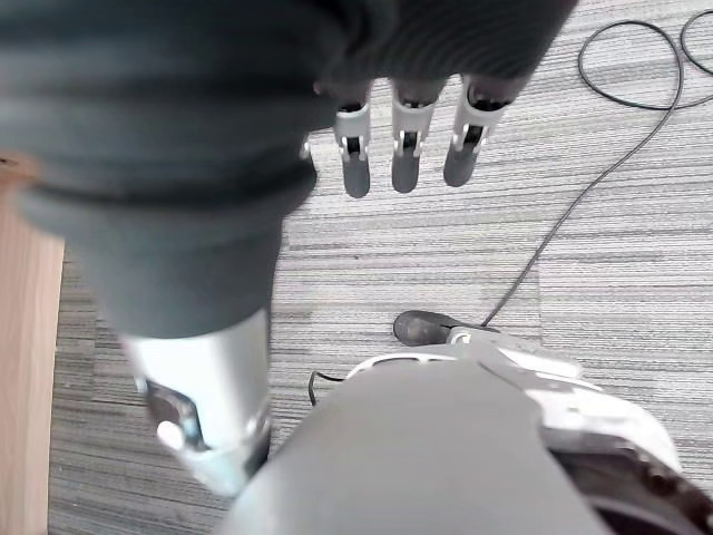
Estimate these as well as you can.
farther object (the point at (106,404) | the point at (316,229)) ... point at (106,404)
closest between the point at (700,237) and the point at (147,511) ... point at (700,237)
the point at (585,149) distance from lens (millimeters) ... 603
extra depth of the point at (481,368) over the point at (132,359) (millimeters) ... 69
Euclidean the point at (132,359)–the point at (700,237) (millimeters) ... 768
